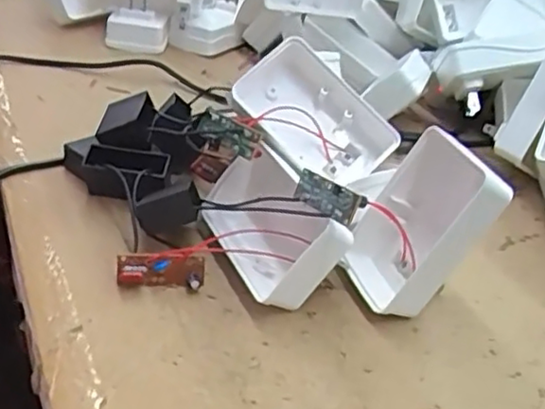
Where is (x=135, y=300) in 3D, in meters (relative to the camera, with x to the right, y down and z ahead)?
(-0.070, 0.049, 0.339)

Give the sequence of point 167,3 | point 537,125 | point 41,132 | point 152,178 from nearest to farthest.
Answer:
point 152,178 < point 537,125 < point 41,132 < point 167,3

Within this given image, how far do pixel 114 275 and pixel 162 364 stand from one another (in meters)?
0.07

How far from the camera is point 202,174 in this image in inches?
15.74

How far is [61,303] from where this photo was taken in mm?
331

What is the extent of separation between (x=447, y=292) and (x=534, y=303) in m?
0.05

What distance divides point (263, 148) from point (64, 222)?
0.12 m

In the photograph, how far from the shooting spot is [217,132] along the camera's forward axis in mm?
373

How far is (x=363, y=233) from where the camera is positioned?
37.7 centimetres

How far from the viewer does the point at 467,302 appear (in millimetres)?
372

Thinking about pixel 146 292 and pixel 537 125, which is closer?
pixel 146 292

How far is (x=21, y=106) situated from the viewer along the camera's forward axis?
53.8 cm

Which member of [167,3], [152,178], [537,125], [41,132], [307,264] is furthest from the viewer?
[167,3]

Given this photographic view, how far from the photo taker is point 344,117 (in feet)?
1.32

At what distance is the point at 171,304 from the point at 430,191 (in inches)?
5.74

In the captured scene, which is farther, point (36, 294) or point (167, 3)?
point (167, 3)

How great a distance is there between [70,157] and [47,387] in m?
0.18

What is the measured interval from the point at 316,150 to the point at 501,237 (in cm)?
13.3

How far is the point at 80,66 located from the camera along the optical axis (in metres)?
0.57

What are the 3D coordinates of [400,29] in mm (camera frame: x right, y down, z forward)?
(119, -162, 621)

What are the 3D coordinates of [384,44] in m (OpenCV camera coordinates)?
(0.106, -0.150, 0.632)

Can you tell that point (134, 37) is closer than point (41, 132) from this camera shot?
No

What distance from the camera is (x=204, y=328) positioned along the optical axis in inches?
12.84
